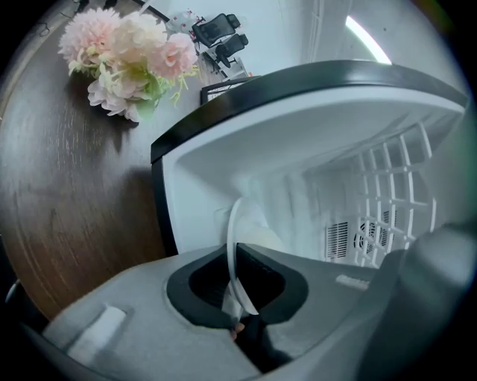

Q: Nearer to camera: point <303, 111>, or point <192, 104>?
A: Point <303, 111>.
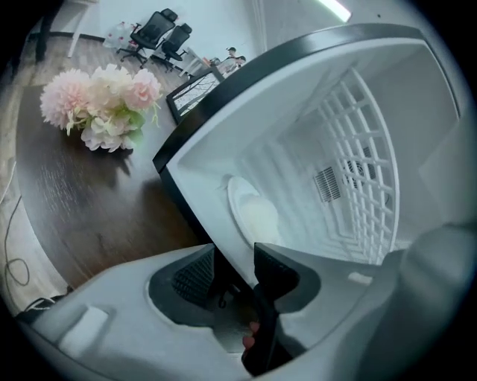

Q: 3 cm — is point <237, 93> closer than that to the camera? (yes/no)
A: No.
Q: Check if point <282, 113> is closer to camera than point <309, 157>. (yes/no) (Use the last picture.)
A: Yes.
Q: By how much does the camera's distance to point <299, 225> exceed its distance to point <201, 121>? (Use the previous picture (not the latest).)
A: Approximately 16 cm.
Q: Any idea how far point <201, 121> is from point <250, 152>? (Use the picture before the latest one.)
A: Approximately 4 cm.
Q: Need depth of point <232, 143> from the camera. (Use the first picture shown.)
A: Approximately 7 cm.
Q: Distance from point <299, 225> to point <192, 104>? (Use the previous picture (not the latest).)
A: Approximately 34 cm.
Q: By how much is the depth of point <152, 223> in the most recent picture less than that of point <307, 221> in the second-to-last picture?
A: 10 cm.
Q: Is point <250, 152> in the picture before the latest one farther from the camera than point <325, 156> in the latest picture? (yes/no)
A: No.
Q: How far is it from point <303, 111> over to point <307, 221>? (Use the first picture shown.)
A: Approximately 24 cm.
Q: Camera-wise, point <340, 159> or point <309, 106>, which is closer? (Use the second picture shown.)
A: Point <309, 106>.
